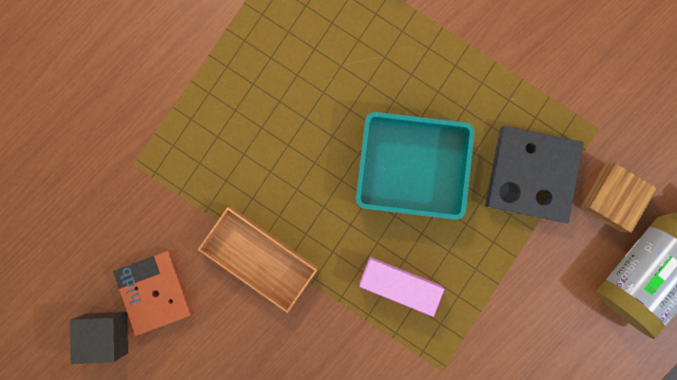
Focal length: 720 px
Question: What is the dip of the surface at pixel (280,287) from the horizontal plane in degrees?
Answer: About 0°.

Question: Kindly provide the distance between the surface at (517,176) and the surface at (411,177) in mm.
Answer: About 105 mm.

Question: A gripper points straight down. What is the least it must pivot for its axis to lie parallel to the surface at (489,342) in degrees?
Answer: About 90°.

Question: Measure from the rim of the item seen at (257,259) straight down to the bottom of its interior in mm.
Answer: About 24 mm.

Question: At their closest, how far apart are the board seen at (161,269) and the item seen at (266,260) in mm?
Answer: About 31 mm.

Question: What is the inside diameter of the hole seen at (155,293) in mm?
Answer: About 7 mm.

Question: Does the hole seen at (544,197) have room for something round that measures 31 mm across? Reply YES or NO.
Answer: NO.

